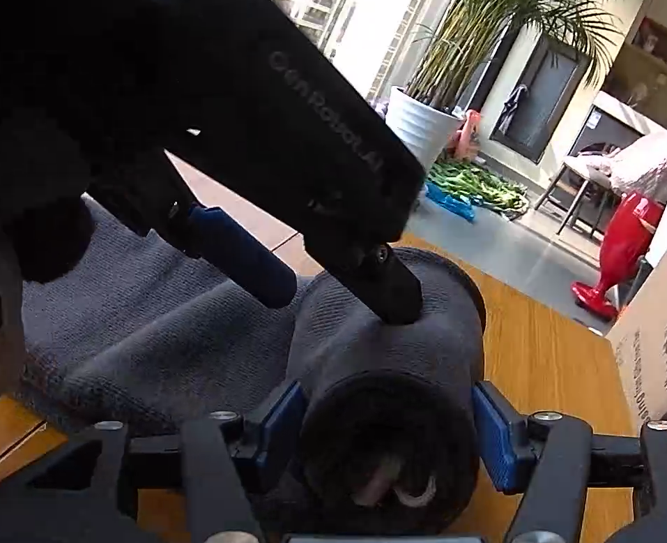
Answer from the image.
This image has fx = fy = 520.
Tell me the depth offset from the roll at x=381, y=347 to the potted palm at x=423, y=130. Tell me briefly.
Estimated 1.78 m.
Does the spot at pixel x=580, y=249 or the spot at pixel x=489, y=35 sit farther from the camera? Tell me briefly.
It would be the spot at pixel x=580, y=249.
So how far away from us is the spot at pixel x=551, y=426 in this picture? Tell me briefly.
Approximately 0.09 m.
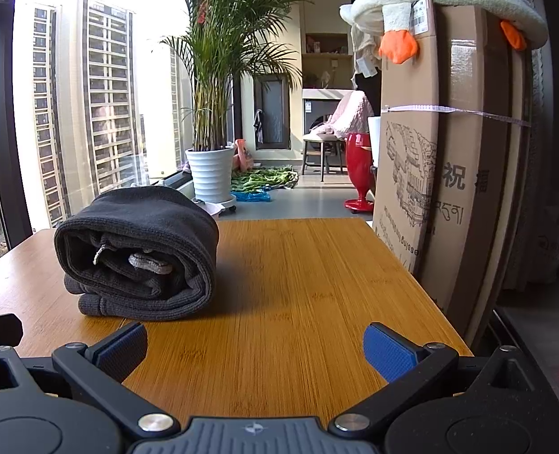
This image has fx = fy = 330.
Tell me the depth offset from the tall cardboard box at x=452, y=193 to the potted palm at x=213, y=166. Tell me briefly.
Estimated 1.46 m.
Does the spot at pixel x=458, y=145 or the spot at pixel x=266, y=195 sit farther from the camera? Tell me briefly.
It would be the spot at pixel x=266, y=195.
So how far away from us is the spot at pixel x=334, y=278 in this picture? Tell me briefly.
Approximately 0.31 m.
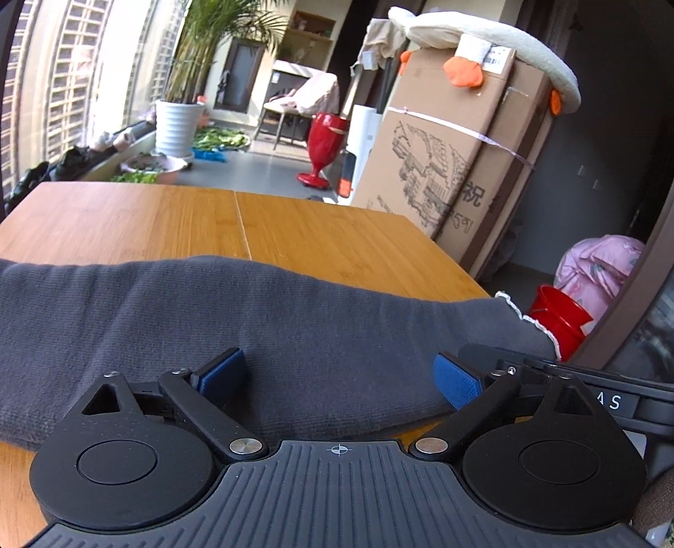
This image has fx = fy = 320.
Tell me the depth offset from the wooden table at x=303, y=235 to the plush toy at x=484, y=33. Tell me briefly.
Estimated 0.09 m.
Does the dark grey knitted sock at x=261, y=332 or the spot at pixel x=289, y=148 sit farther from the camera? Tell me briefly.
It would be the spot at pixel x=289, y=148.
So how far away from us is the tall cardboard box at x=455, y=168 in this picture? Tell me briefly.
Approximately 0.54 m.
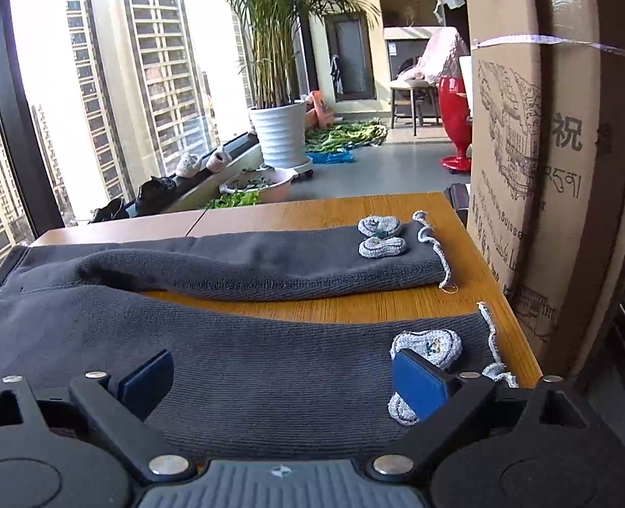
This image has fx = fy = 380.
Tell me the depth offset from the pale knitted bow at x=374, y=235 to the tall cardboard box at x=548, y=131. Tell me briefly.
Estimated 0.10 m.
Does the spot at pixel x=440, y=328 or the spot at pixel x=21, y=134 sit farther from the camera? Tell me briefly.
It would be the spot at pixel x=21, y=134.
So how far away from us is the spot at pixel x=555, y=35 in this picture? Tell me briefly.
Approximately 0.32 m.
